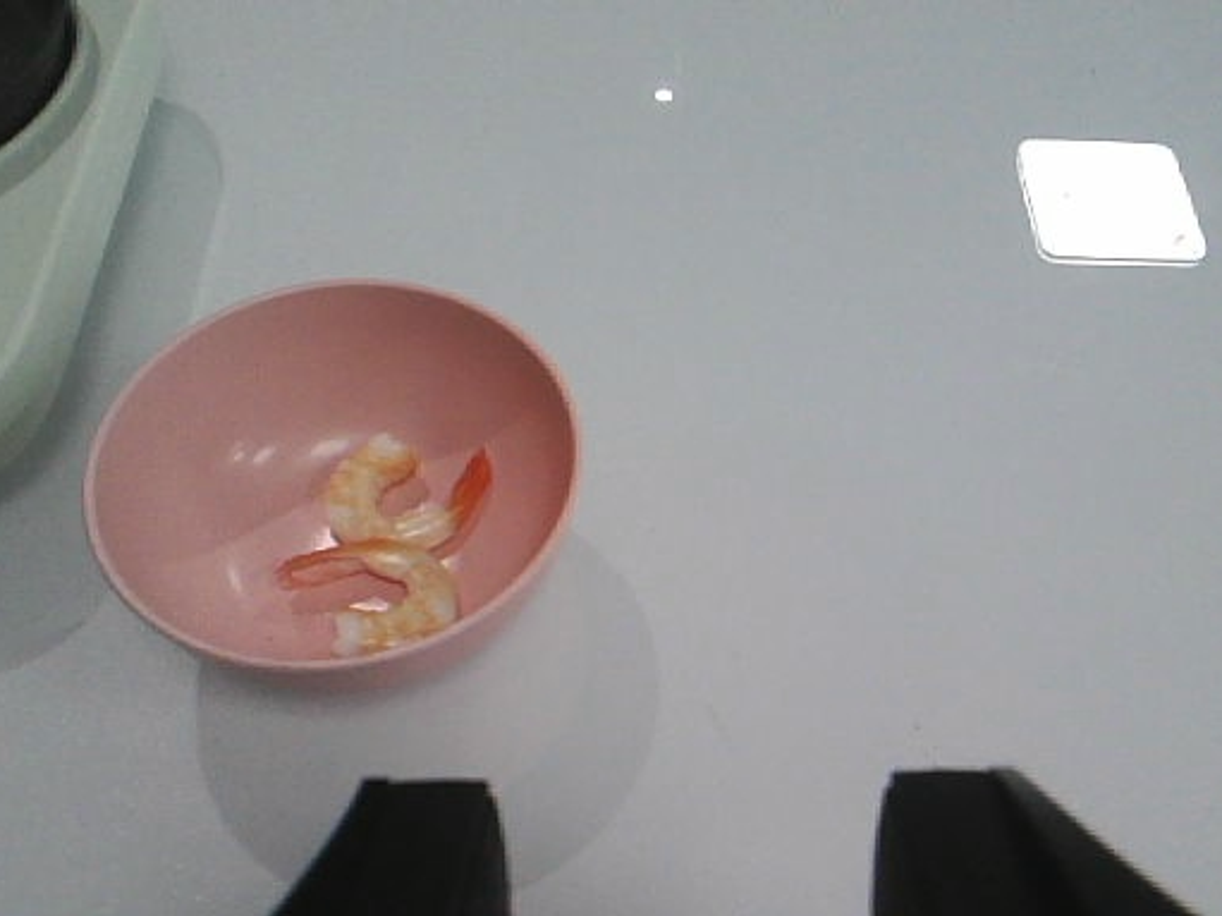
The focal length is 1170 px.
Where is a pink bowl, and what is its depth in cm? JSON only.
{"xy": [221, 443], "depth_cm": 36.0}
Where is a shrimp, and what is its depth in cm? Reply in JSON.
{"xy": [364, 632], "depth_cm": 34.6}
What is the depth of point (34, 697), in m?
0.35
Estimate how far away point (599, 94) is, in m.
0.51
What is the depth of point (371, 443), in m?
0.38
